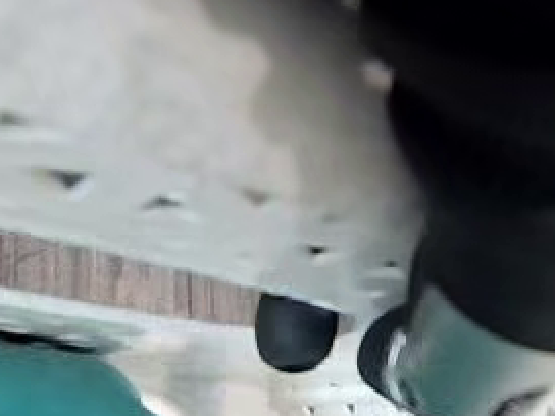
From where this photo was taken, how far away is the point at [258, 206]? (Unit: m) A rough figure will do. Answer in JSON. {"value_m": 0.07}
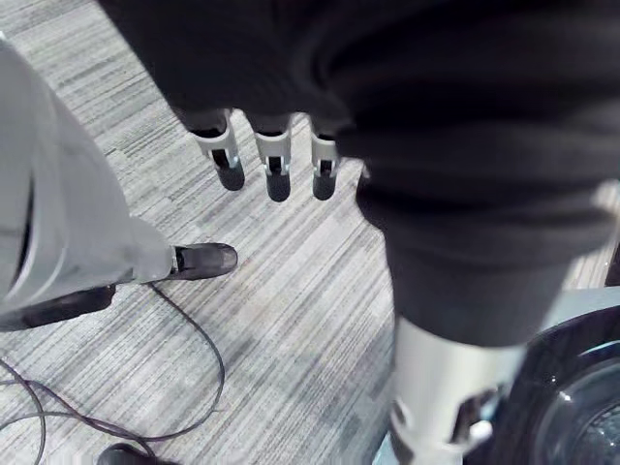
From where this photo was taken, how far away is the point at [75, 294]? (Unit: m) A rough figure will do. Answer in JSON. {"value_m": 0.22}
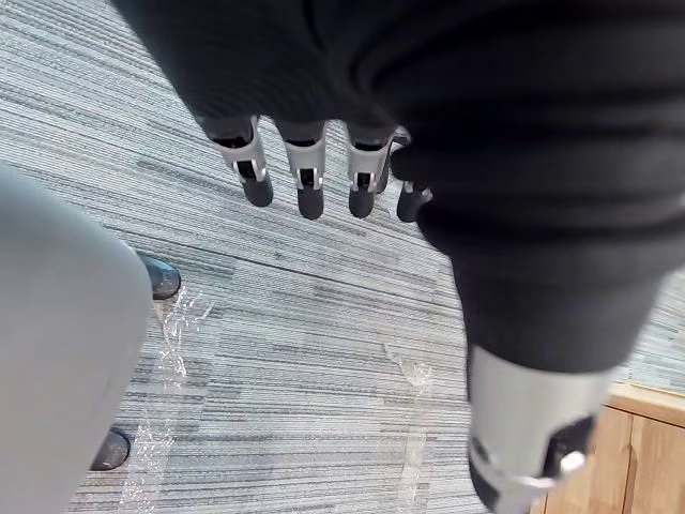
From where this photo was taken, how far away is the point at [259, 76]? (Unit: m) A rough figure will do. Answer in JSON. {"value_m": 0.07}
